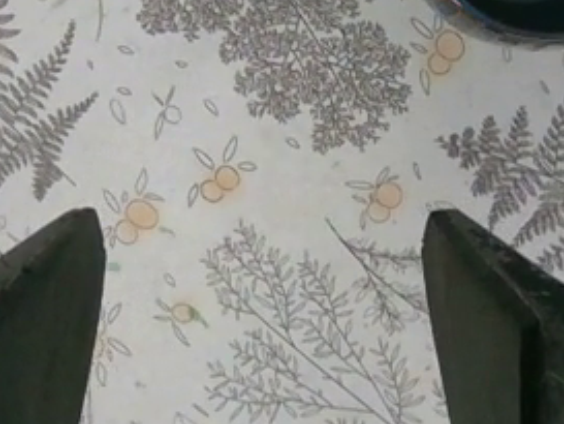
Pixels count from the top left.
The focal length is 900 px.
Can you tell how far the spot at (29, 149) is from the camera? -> 343 mm
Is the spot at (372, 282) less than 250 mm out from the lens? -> no
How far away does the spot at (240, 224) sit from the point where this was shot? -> 346 mm
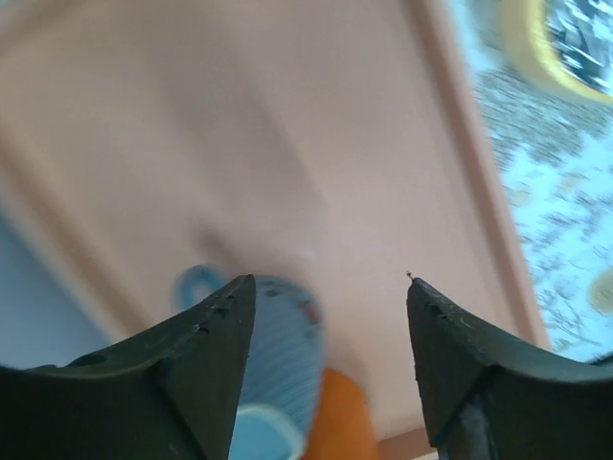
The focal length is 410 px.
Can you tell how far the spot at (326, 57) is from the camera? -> 199 mm
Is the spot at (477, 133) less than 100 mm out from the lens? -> no
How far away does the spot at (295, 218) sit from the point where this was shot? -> 231 mm
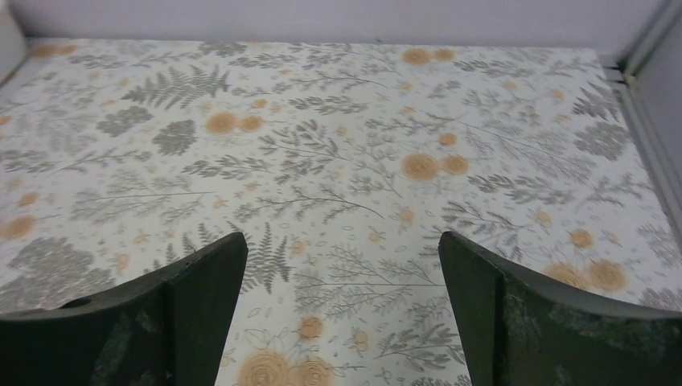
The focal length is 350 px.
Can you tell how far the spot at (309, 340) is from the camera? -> 303 mm
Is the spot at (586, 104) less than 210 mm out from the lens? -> no
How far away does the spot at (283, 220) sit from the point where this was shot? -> 370 mm
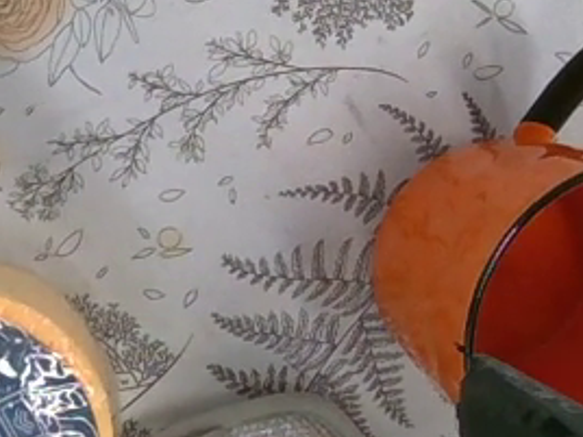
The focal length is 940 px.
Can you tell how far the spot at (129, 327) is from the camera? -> 305 mm
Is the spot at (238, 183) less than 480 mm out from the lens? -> yes
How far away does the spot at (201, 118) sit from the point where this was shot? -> 298 mm
